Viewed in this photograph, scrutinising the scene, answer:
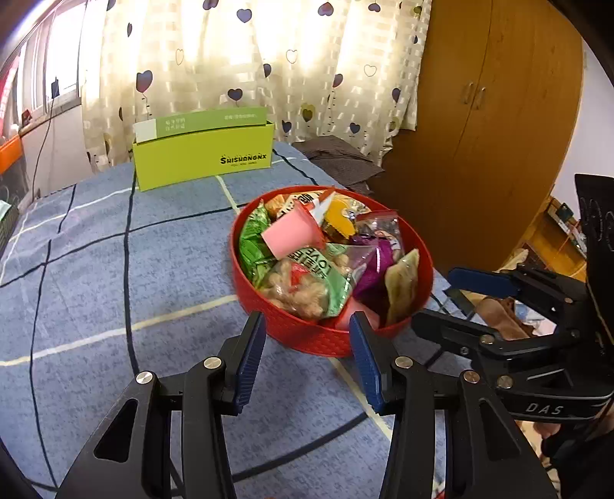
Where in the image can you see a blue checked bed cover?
(95, 268)

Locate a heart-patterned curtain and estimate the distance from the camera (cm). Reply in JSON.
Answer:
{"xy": [269, 57], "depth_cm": 55.4}

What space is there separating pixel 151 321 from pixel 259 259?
12.8 centimetres

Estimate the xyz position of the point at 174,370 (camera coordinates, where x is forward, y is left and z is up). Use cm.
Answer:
(16.3, 11.2, -9.7)

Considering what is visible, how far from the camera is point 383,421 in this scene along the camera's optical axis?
157 millimetres

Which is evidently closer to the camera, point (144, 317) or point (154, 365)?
point (154, 365)

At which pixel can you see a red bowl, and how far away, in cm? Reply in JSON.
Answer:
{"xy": [307, 338], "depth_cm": 17.5}

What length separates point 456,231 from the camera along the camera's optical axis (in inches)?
32.75

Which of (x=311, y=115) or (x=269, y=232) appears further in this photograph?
(x=311, y=115)

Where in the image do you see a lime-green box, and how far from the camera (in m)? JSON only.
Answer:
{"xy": [203, 157], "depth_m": 0.373}

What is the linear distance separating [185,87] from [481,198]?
1.07 m

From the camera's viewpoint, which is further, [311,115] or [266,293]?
[311,115]

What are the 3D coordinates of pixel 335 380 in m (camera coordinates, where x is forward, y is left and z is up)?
(0.183, -0.026, -0.106)

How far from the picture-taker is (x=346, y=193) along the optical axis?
31.4cm

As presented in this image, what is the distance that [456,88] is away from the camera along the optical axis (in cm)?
58.6

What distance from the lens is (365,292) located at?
0.664 ft

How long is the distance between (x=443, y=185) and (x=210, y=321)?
0.97 m

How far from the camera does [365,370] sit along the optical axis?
8.6 cm

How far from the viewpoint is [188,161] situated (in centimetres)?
36.2

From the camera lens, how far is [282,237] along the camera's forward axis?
0.19 meters

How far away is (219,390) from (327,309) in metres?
0.11
